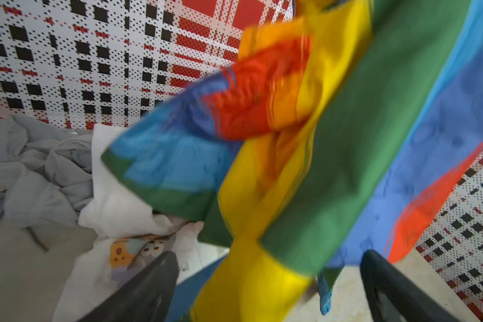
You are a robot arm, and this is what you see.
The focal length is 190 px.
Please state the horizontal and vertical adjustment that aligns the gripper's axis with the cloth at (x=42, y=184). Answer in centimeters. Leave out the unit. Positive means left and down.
(30.3, 6.5)

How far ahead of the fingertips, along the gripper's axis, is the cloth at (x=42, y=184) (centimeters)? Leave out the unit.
15.5

